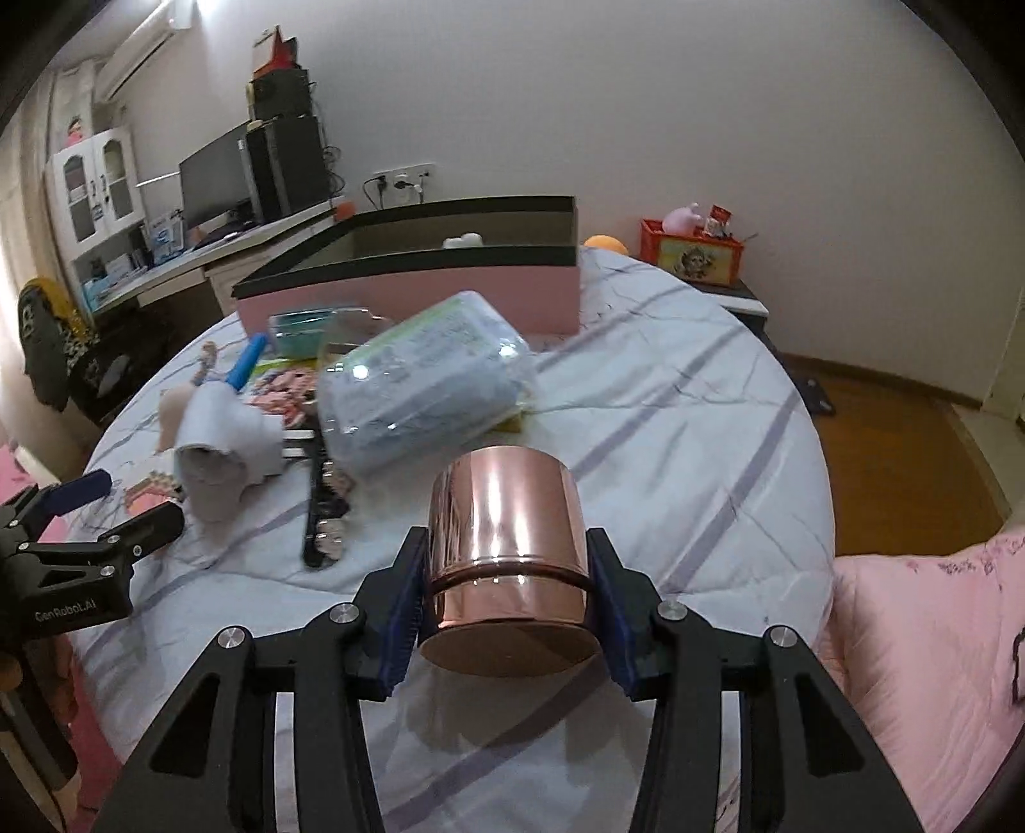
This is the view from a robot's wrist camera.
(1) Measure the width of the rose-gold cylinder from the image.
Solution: Approximately 3.8 cm.
